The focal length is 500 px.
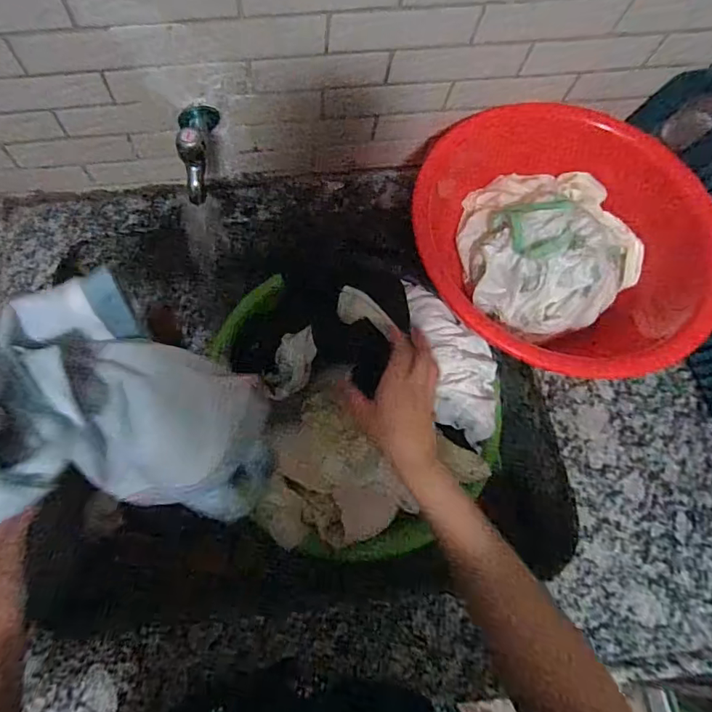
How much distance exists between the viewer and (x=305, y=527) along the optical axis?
624mm

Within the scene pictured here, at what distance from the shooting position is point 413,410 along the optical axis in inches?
19.42

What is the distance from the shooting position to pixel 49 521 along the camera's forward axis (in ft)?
2.06

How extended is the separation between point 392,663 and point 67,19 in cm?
67.2

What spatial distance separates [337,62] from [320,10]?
68 millimetres

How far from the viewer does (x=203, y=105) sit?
0.51 m

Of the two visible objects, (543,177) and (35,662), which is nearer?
(35,662)

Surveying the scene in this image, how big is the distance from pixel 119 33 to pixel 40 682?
2.038 feet

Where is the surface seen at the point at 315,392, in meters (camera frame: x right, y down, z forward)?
(-0.059, 0.043, 0.692)

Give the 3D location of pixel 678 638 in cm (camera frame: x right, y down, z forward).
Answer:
(30.7, 26.3, 59.3)

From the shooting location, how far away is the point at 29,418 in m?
0.24

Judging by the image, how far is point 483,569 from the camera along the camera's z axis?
17.45 inches

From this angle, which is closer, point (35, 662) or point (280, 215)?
point (35, 662)

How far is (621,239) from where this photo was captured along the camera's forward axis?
647mm

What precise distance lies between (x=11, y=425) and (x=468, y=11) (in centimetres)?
50.6

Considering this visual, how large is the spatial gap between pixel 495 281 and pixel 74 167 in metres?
0.54

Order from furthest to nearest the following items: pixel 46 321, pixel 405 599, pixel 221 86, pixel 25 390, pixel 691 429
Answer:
1. pixel 691 429
2. pixel 405 599
3. pixel 221 86
4. pixel 46 321
5. pixel 25 390

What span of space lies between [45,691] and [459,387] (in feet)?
1.71

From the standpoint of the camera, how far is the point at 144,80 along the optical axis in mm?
460

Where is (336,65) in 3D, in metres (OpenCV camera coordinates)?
(-0.020, -0.308, 0.486)

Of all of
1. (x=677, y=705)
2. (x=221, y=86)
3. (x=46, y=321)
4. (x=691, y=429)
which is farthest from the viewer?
(x=677, y=705)

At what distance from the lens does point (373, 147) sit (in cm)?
63.7

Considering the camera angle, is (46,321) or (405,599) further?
(405,599)
